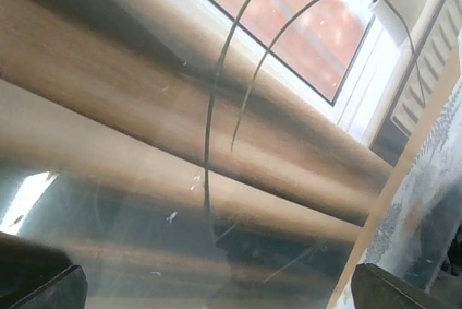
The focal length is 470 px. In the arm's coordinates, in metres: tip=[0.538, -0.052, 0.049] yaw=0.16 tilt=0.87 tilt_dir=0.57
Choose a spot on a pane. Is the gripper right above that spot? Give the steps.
Pane: pixel (317, 46)
Spot straight below the gripper: (153, 229)
Gap right in the image ≈ 0.092 m
Gap up in the image ≈ 0.048 m
Image right, in the arm's axes = (cos(yaw), sin(yaw)) = (cos(0.16), sin(0.16)) = (0.987, 0.159)
Image up, in the arm's axes = (-sin(yaw), cos(yaw)) = (-0.159, 0.987)
Move = gap right · image right + gap up · image up = 0.092 · (0.987, 0.159) + 0.048 · (-0.159, 0.987) = (0.083, 0.062) m
New position = tip + move = (0.538, -0.052) + (0.083, 0.062) = (0.621, 0.010) m
Distance to move = √(0.083² + 0.062²) = 0.104 m
Lined up (within 0.02 m)? 0.104 ≥ 0.02, so no
